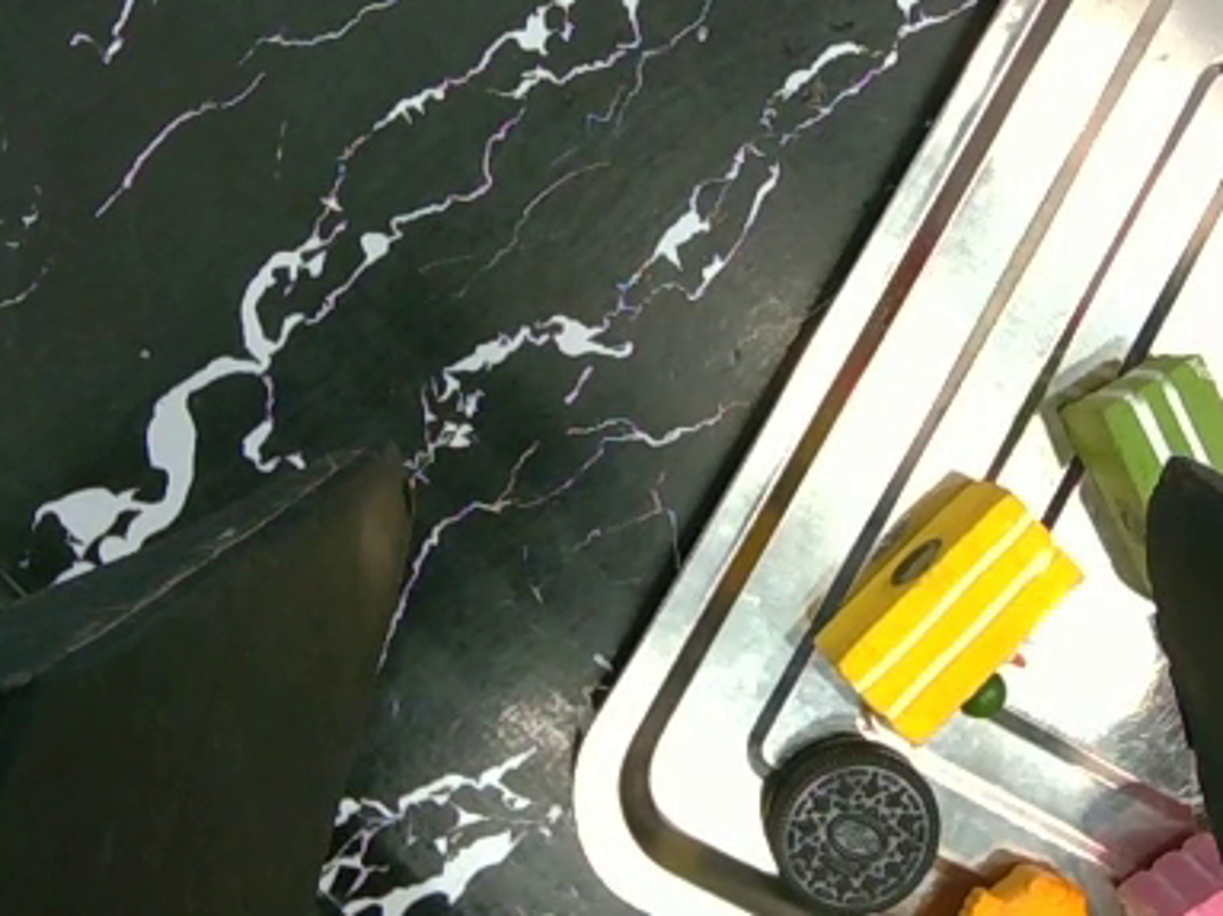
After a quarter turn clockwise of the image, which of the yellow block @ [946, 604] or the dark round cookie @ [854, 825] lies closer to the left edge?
the dark round cookie
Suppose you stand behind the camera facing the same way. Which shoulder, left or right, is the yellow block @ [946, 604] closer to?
right
